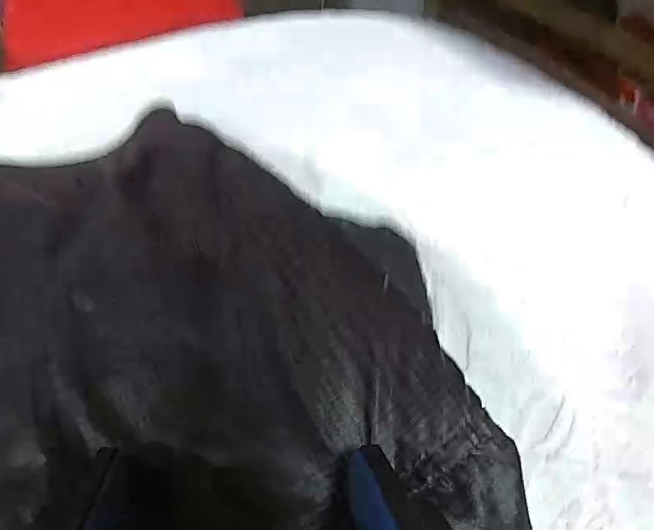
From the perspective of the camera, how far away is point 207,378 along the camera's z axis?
5.05 inches

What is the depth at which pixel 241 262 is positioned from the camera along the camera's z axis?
16.4cm

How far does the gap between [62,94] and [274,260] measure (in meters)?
0.47

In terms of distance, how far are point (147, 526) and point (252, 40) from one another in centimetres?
57.6

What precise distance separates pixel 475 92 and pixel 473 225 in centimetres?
20.0

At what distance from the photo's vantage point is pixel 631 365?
205 millimetres

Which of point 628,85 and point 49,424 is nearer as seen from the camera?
point 49,424

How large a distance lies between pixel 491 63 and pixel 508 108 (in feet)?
0.41

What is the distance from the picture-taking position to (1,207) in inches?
7.44

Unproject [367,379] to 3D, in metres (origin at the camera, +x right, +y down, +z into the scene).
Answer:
(0.011, 0.030, 0.131)

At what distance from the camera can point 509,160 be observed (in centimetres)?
33.0

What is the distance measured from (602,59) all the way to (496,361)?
2.297 feet

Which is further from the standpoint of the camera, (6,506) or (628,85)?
(628,85)

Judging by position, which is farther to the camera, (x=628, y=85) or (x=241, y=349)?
(x=628, y=85)

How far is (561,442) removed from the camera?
0.18 m

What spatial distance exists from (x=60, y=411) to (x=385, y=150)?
273 mm

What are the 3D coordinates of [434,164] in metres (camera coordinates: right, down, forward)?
(0.073, -0.068, 0.324)

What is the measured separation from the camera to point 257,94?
0.41 meters

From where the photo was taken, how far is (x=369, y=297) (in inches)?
6.08

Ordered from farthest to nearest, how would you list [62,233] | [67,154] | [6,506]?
[67,154] > [62,233] > [6,506]

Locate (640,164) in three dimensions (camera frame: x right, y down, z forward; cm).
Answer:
(26.2, -8.9, 34.8)

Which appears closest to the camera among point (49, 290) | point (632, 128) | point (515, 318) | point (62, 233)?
point (49, 290)

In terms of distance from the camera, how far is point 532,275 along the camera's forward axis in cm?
24.8
